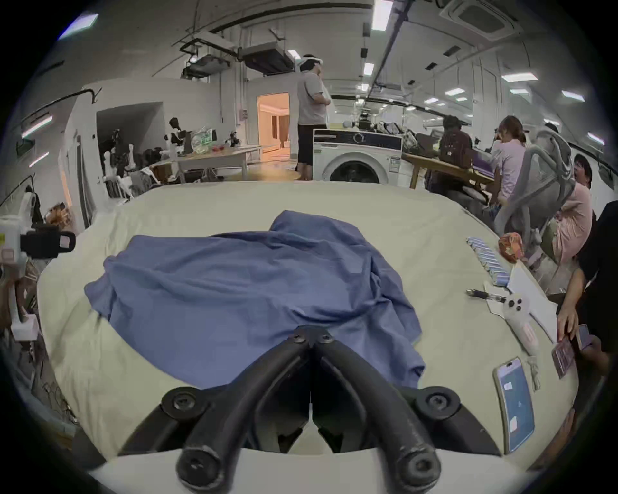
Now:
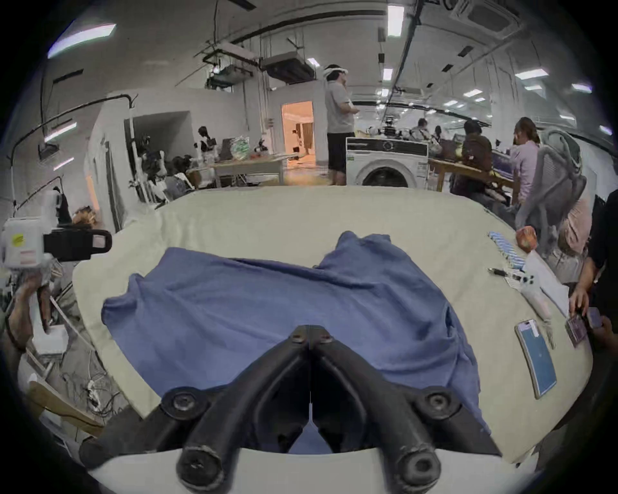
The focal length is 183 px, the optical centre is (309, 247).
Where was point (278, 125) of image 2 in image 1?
[253, 117]
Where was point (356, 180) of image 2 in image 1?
[323, 174]
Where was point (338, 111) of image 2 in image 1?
[311, 102]
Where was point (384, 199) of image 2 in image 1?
[348, 197]
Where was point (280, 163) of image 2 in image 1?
[242, 156]
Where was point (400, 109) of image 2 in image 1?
[380, 104]
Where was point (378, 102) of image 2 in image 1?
[357, 97]
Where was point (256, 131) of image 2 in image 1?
[229, 123]
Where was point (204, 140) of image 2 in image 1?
[174, 132]
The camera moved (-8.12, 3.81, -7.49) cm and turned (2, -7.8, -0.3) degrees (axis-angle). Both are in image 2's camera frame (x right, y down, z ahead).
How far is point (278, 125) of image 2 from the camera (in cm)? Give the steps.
Same point in image 1: (253, 117)
Lens distortion: too large to triangulate
Depth by eye ≈ 532.8 cm
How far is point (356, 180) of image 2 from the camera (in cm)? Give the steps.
Same point in image 1: (323, 174)
Lens distortion: small
Corrected for the turn = (323, 174) rotated by (-2, 7.8, 0.3) degrees = (348, 180)
Parallax in x = 348 − 356 = -8 px, too small to triangulate
Depth by eye ≈ 124.8 cm
